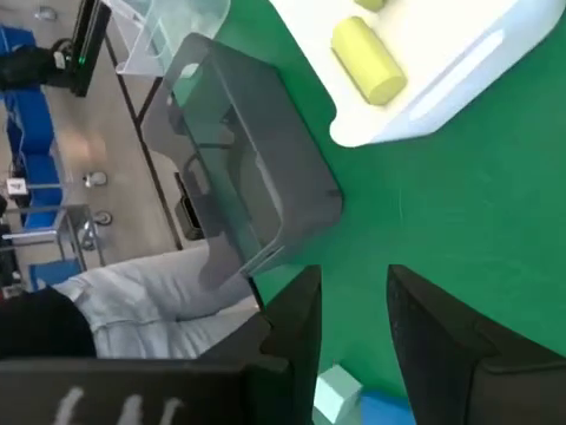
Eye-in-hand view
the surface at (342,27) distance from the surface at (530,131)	14 cm
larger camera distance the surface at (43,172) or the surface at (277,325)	the surface at (43,172)
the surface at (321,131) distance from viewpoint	34 cm
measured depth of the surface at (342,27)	27 cm
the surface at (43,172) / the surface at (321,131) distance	340 cm
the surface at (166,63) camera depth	44 cm
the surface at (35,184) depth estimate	305 cm
